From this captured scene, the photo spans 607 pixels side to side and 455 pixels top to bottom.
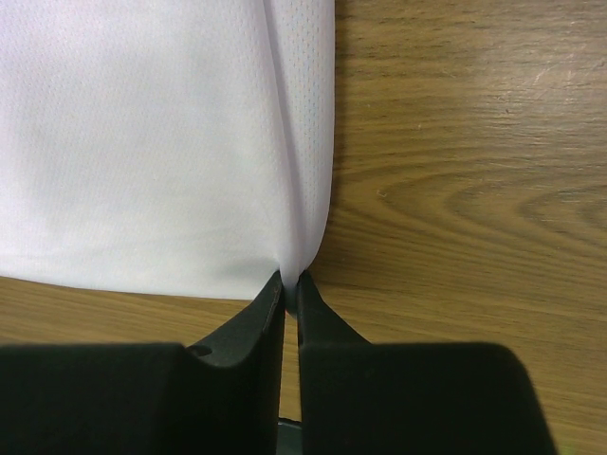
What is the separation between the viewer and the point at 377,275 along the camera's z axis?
140 millimetres

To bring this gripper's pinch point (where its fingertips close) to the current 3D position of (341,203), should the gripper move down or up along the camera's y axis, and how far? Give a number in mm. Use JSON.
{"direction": "up", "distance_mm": 28}

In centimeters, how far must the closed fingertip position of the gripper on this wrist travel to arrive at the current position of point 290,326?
3.6

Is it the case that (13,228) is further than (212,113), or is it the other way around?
(13,228)

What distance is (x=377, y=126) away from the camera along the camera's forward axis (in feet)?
0.338

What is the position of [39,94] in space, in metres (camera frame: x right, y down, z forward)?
(-0.079, -0.040, 0.109)

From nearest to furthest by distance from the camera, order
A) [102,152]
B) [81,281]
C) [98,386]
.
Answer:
[98,386] < [102,152] < [81,281]

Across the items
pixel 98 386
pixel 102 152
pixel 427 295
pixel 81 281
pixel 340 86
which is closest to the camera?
pixel 98 386

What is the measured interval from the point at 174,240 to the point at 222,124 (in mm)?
54

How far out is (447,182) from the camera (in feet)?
0.357

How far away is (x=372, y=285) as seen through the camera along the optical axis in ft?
0.473

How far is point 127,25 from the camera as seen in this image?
9.3 centimetres

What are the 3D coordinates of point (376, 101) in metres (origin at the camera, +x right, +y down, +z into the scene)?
(0.019, -0.034, 0.099)

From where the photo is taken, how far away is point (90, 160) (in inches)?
4.81

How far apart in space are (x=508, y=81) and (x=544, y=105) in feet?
0.036

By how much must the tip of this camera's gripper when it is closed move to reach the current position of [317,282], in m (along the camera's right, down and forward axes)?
(0.011, 0.002, 0.002)

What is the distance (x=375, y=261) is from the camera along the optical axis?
13.6 centimetres

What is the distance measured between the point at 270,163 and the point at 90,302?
0.535 feet

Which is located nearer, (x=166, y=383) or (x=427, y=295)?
(x=166, y=383)

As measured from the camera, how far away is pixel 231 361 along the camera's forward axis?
0.215ft

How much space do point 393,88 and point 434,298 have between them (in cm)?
8.1

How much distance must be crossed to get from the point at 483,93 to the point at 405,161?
0.026 m

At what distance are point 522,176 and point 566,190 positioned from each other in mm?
13

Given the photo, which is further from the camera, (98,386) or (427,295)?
(427,295)

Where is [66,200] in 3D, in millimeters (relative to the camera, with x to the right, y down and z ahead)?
(-87, -11, 134)

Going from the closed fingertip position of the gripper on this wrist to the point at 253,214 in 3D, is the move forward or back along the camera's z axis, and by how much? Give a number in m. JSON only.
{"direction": "back", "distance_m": 0.024}

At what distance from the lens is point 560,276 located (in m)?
0.120
